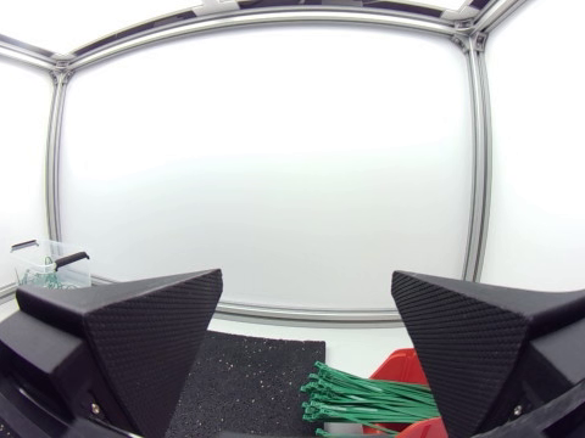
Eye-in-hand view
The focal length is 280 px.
* **pixel (200, 125) / the box near (401, 364) distance (centimeters):** 66.7
* **depth to the box near (401, 364) (centimeters):** 33.0
* **pixel (545, 142) depth from viewpoint (centimeters):** 32.3
* **pixel (133, 12) distance from viewpoint (centimeters):** 49.0
* **Distance (pixel (545, 142), pixel (280, 26)) (centimeters):** 65.6
* **nearer of pixel (393, 359) and pixel (513, 175):** pixel (393, 359)
